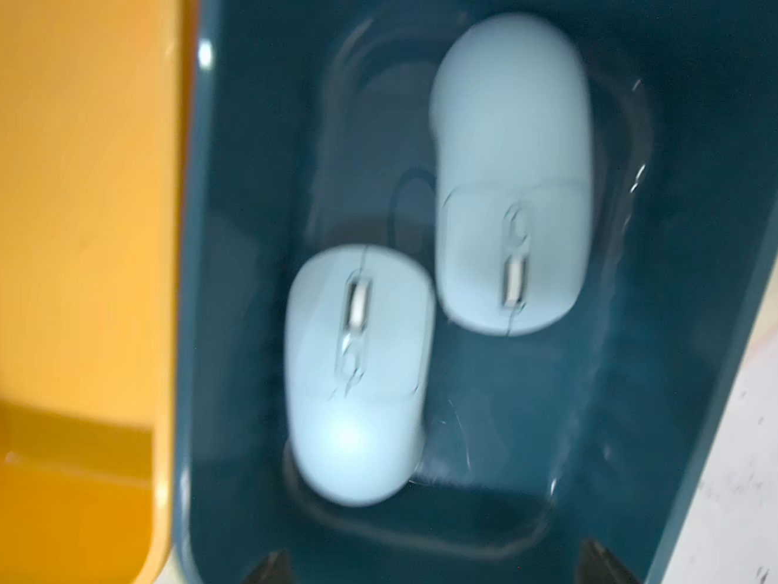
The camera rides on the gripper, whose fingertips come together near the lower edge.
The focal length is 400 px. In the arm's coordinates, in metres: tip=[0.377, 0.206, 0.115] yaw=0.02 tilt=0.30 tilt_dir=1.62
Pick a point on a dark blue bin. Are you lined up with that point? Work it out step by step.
Dark blue bin: at (238, 153)
Where the gripper would land: (435, 426)
Gap right in the image ≈ -0.060 m
Gap up in the image ≈ 0.098 m
Image right, in the arm's axes = (cos(yaw), sin(yaw)) = (cos(0.02), sin(0.02)) = (1.000, 0.020)
Image up, in the arm's axes = (-sin(yaw), cos(yaw)) = (-0.020, 1.000)
Move = gap right * image right + gap up * image up = -0.060 * (1.000, 0.020) + 0.098 * (-0.020, 1.000) = (-0.062, 0.097) m
Goal = tip + move = (0.377, 0.206) + (-0.062, 0.097) = (0.315, 0.303) m
Length of the move = sqrt((-0.062)^2 + 0.097^2) = 0.115 m
Lined up (within 0.02 m)? 0.115 >= 0.02, so no
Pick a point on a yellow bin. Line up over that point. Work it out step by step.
Yellow bin: at (25, 276)
Where the gripper would land: (435, 426)
Gap right in the image ≈ -0.190 m
Gap up in the image ≈ 0.064 m
Image right, in the arm's axes = (cos(yaw), sin(yaw)) = (cos(0.02), sin(0.02)) = (1.000, 0.020)
Image up, in the arm's axes = (-sin(yaw), cos(yaw)) = (-0.020, 1.000)
Move = gap right * image right + gap up * image up = -0.190 * (1.000, 0.020) + 0.064 * (-0.020, 1.000) = (-0.191, 0.060) m
Goal = tip + move = (0.377, 0.206) + (-0.191, 0.060) = (0.186, 0.266) m
Length of the move = sqrt((-0.191)^2 + 0.060^2) = 0.200 m
Lined up before moving (within 0.02 m)? 0.200 >= 0.02, so no
